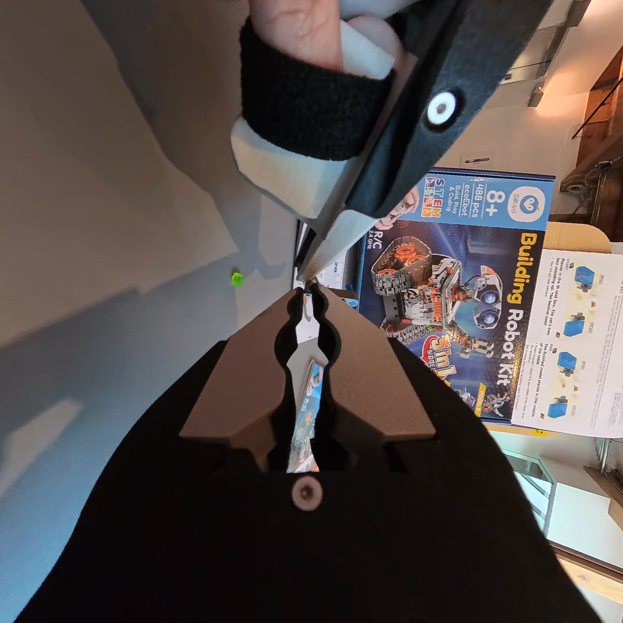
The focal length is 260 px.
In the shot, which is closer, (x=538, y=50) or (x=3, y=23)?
(x=3, y=23)

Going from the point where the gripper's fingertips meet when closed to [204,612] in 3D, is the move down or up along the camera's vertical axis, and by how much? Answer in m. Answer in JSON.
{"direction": "down", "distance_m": 0.057}

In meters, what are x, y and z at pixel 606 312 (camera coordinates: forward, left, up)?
(0.395, -0.446, -0.002)

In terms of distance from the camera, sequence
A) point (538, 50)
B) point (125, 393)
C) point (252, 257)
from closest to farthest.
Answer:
point (125, 393)
point (252, 257)
point (538, 50)

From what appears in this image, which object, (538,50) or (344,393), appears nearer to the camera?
(344,393)

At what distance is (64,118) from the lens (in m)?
0.084

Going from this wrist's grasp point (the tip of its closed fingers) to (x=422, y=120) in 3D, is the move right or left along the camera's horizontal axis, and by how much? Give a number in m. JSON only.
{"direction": "right", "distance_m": 0.029}

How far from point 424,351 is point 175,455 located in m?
0.340

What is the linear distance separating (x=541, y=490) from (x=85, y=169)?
5.051m

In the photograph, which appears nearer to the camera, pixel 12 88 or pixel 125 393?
pixel 12 88

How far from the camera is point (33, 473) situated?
0.089 metres

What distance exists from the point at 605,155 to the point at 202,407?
6655 mm

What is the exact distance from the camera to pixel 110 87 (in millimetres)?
94

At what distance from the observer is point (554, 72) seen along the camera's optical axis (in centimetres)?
489.2

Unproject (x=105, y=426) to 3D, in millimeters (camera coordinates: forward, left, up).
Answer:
(107, 85, -47)

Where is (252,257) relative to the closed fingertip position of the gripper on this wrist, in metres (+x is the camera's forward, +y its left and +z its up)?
(0.023, 0.038, 0.023)

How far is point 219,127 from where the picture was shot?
139 mm

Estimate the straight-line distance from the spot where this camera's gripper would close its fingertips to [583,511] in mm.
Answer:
4981

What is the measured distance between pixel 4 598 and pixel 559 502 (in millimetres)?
4956

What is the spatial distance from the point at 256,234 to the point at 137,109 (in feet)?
0.278

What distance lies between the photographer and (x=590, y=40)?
423.1 cm

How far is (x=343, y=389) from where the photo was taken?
0.076m

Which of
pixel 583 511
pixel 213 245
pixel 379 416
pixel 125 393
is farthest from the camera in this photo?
pixel 583 511

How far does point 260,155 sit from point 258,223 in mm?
92

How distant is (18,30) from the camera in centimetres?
7.4

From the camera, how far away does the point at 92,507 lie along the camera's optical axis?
52mm

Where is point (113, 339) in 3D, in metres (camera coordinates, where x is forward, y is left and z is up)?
(0.106, 0.080, -0.011)
